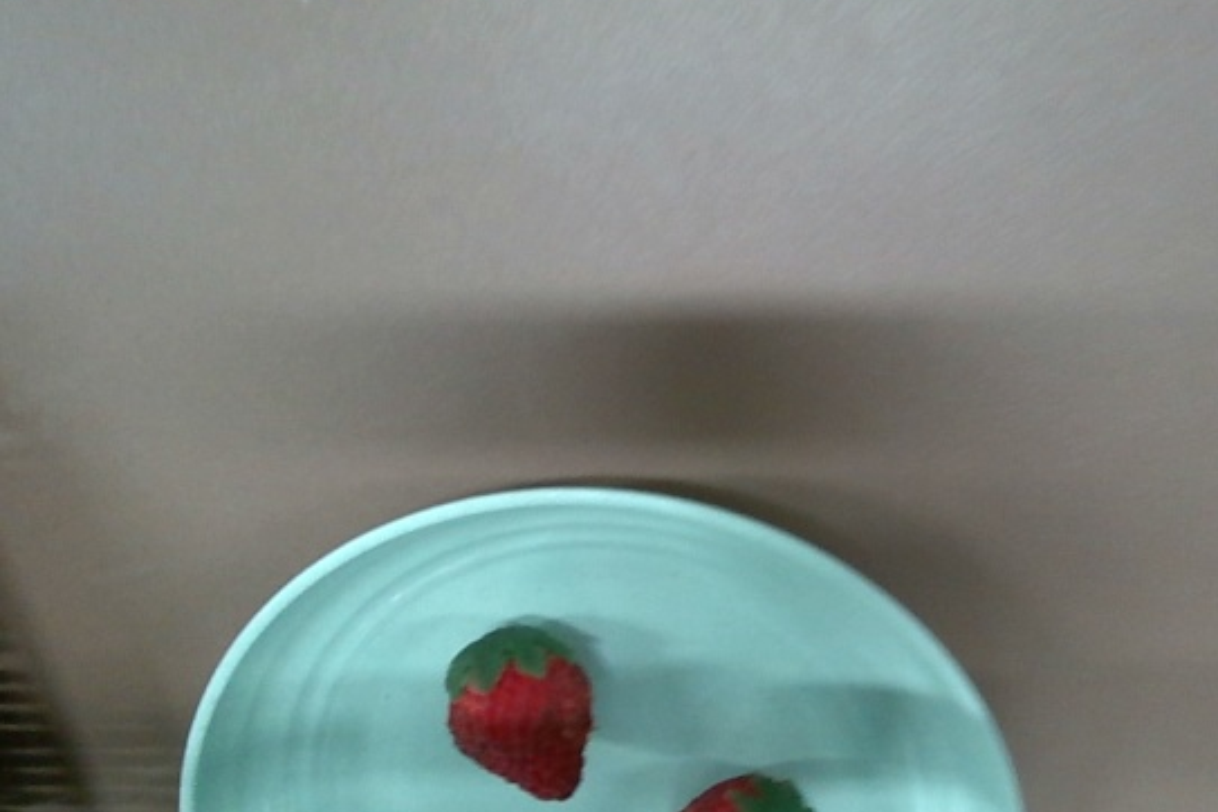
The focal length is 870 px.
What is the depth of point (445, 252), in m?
0.182
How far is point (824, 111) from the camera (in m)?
0.170
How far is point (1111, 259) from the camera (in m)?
0.177
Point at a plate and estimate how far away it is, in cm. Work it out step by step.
Location: (741, 651)
Opposite edges: (185, 764), (1010, 764)
Size in pixels = 1010 - 185 = 825 px
Physical size ~ 18.4 cm
Depth = focal length * physical size / size in pixels = 870 * 18.4 / 825 = 19.4 cm
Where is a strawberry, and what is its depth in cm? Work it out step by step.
Location: (521, 696)
Opposite edges: (519, 626), (519, 786)
Size in pixels = 786 - 626 = 160 px
Physical size ~ 3.5 cm
Depth = focal length * physical size / size in pixels = 870 * 3.5 / 160 = 19.0 cm
